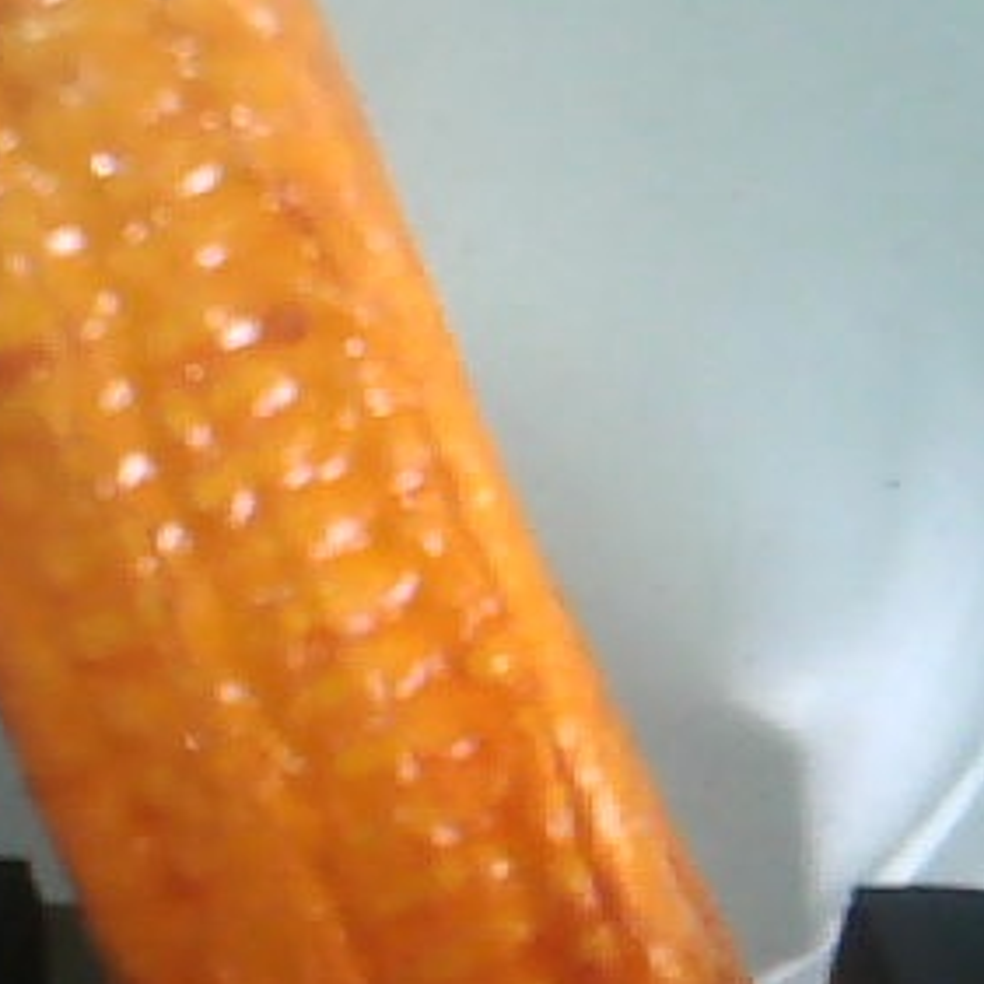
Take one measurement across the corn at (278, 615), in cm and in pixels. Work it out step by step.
Actual size ≈ 3.2 cm
Edge pixels: (12, 733), (515, 510)
Size in pixels = sqrt((515 - 12)^2 + (733 - 510)^2) = 550 px
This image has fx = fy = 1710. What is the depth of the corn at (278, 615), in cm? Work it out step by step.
Depth = focal length * actual size / size in pixels = 1710 * 3.2 / 550 = 9.9 cm
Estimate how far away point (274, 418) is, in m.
0.096
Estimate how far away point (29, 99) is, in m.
0.095
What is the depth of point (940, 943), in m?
0.103
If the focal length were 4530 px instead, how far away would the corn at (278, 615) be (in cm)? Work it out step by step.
Depth = focal length * actual size / size in pixels = 4530 * 3.2 / 550 = 26.4 cm
